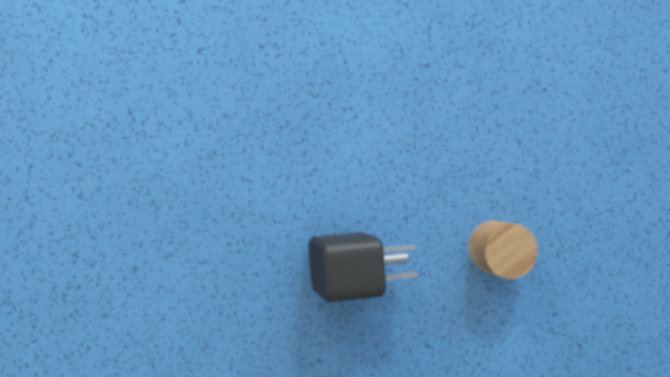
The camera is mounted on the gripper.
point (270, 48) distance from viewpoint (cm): 36.8
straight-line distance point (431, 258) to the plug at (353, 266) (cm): 6.2
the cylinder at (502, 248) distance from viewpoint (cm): 37.6
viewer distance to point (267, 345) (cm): 37.2
